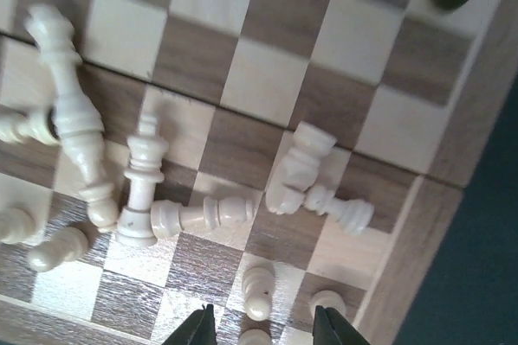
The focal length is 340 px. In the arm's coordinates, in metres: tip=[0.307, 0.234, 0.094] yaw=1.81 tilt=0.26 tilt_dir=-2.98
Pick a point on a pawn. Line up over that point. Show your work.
Pawn: pixel (67, 245)
Spot straight below the gripper: (261, 254)
Gap right in the image: about -0.084 m
Gap up in the image: about 0.008 m
Image right, in the arm's axes = (cos(yaw), sin(yaw)) = (cos(1.81), sin(1.81)) = (-0.237, 0.972)
Image up, in the arm's axes = (-sin(yaw), cos(yaw)) = (-0.972, -0.237)
Move = gap right * image right + gap up * image up = -0.084 * (-0.237, 0.972) + 0.008 * (-0.972, -0.237) = (0.012, -0.084) m
Goal = tip + move = (0.307, 0.234) + (0.012, -0.084) = (0.319, 0.150) m
Distance to move = sqrt(0.012^2 + (-0.084)^2) = 0.085 m
Lined up before moving (within 0.02 m)? 0.085 >= 0.02, so no
